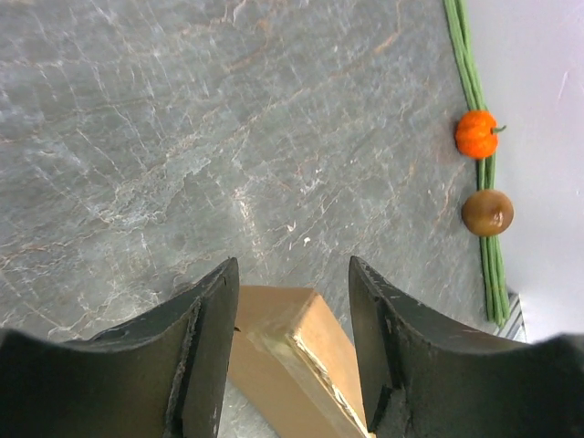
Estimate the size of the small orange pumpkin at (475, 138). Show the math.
Real span ≈ 7.7 cm
Edges: (469, 156), (486, 111)
Span in the image = √((486 − 469)² + (156 − 111)²) = 48 px
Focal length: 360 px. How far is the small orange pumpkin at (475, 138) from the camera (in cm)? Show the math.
Depth = focal length × real span / span in the image = 360 × 7.7 / 48 = 57.8 cm
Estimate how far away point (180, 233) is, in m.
0.28
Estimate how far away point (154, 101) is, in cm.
27.0
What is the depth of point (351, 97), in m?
0.43
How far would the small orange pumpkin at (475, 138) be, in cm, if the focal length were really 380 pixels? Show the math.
Depth = focal length × real span / span in the image = 380 × 7.7 / 48 = 61.0 cm
